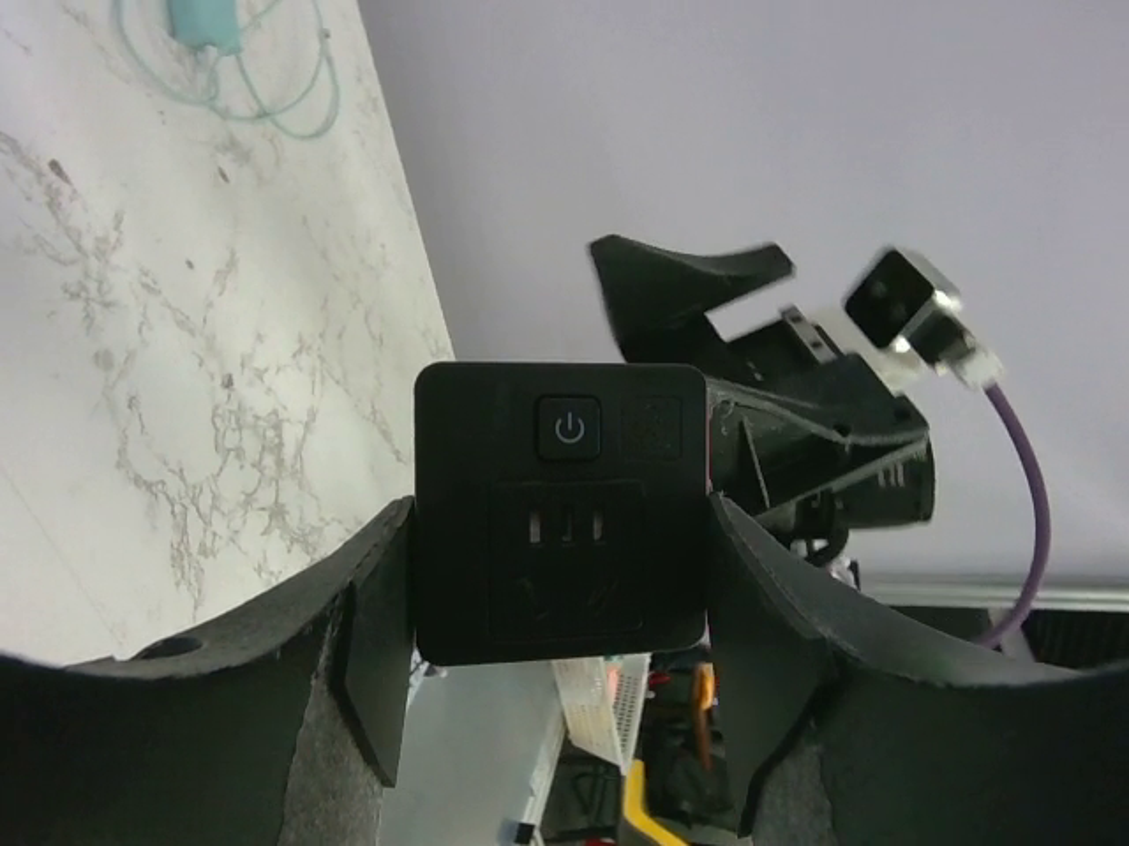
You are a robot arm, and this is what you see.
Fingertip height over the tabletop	33.4 cm
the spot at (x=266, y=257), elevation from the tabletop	0.0 cm
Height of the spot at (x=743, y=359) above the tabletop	36.3 cm
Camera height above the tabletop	37.8 cm
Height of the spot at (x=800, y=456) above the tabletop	38.7 cm
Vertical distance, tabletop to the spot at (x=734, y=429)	36.3 cm
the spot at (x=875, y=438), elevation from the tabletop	41.8 cm
